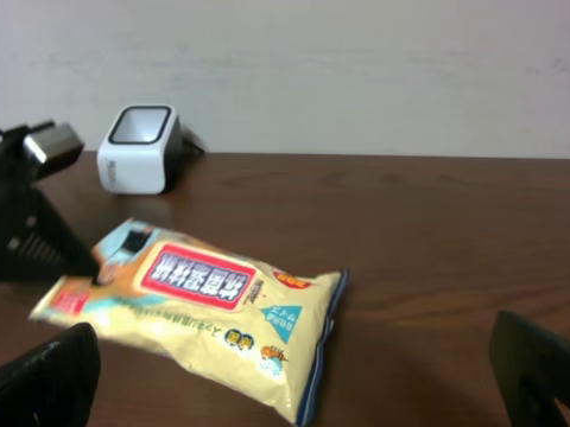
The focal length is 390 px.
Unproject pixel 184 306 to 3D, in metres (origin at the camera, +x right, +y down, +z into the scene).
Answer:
(-0.071, 0.066, 0.272)

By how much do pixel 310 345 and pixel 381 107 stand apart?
1.323 feet

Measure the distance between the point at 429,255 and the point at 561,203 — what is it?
20.9cm

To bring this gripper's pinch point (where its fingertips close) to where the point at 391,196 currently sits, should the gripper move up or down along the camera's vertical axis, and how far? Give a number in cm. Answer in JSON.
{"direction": "up", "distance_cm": 5.6}

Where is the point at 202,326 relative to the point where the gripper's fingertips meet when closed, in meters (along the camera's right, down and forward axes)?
(-0.055, 0.041, 0.162)

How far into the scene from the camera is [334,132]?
57.8cm

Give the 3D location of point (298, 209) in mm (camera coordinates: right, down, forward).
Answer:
(16, -5, 459)

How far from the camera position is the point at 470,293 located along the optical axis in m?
0.332

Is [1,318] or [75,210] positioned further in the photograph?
[75,210]

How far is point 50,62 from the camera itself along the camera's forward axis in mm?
561

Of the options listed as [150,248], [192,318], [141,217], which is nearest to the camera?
[192,318]

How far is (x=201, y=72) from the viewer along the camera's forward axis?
0.549 meters

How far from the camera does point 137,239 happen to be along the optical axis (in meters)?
0.319

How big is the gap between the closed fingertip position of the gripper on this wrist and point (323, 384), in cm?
18.9

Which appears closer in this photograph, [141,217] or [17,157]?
[17,157]

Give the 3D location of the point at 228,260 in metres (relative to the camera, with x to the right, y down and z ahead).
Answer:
(-0.043, 0.036, 0.298)

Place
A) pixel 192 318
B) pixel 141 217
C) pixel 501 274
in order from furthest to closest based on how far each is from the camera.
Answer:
pixel 141 217, pixel 501 274, pixel 192 318

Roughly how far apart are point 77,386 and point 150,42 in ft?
1.788

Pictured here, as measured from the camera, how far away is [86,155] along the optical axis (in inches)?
24.13

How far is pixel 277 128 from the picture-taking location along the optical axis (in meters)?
0.583

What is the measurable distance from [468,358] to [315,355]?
0.116 m

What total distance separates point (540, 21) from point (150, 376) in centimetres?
58.4

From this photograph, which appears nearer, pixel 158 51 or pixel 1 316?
pixel 1 316

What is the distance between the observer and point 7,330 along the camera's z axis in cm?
31.3

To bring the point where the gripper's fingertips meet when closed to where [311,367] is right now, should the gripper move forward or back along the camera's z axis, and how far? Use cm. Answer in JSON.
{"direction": "forward", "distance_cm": 15.4}

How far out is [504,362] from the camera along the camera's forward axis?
91 mm

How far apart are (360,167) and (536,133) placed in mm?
258
